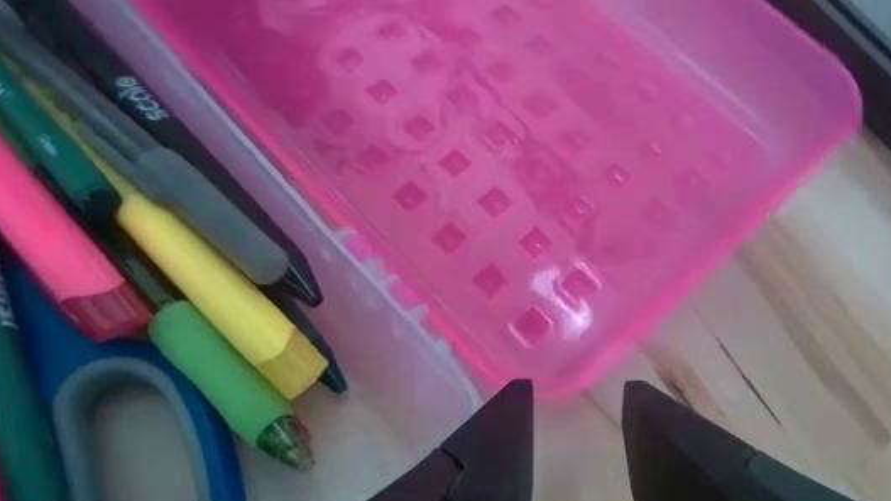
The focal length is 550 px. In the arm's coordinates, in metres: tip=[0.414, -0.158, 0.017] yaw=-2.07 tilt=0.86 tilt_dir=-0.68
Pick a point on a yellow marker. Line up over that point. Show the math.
Yellow marker: pixel (213, 288)
Where the gripper would land: (543, 438)
Gap right in the picture ≈ -0.076 m
Gap up in the picture ≈ 0.021 m
Picture right, in the arm's axes = (cos(yaw), sin(yaw)) = (cos(-2.07), sin(-2.07)) = (-0.479, -0.878)
Picture up, in the arm's axes = (-sin(yaw), cos(yaw)) = (0.878, -0.479)
Move = gap right × picture right + gap up × picture up = -0.076 × (-0.479, -0.878) + 0.021 × (0.878, -0.479) = (0.055, 0.057) m
New position = tip + move = (0.414, -0.158) + (0.055, 0.057) = (0.469, -0.101) m
Distance to move = √(0.055² + 0.057²) = 0.079 m
Lined up before the move (within 0.02 m)? 0.079 ≥ 0.02, so no
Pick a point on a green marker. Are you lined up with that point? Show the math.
Green marker: pixel (234, 391)
Where the gripper would land: (543, 438)
Gap right in the picture ≈ -0.068 m
Gap up in the picture ≈ 0.000 m
Picture right, in the arm's axes = (cos(yaw), sin(yaw)) = (cos(-2.07), sin(-2.07)) = (-0.479, -0.878)
Picture up, in the arm's axes = (-sin(yaw), cos(yaw)) = (0.878, -0.479)
Move = gap right × picture right + gap up × picture up = -0.068 × (-0.479, -0.878) + 0.000 × (0.878, -0.479) = (0.033, 0.060) m
New position = tip + move = (0.414, -0.158) + (0.033, 0.060) = (0.447, -0.098) m
Distance to move = √(0.033² + 0.060²) = 0.068 m
Lined up (within 0.02 m)? 0.068 ≥ 0.02, so no
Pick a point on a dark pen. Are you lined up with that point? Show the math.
Dark pen: pixel (173, 178)
Where the gripper would land: (543, 438)
Gap right in the picture ≈ -0.089 m
Gap up in the picture ≈ 0.045 m
Picture right, in the arm's axes = (cos(yaw), sin(yaw)) = (cos(-2.07), sin(-2.07)) = (-0.479, -0.878)
Picture up, in the arm's axes = (-sin(yaw), cos(yaw)) = (0.878, -0.479)
Move = gap right × picture right + gap up × picture up = -0.089 × (-0.479, -0.878) + 0.045 × (0.878, -0.479) = (0.082, 0.057) m
New position = tip + move = (0.414, -0.158) + (0.082, 0.057) = (0.496, -0.101) m
Distance to move = √(0.082² + 0.057²) = 0.100 m
Lined up (within 0.02 m)? 0.100 ≥ 0.02, so no
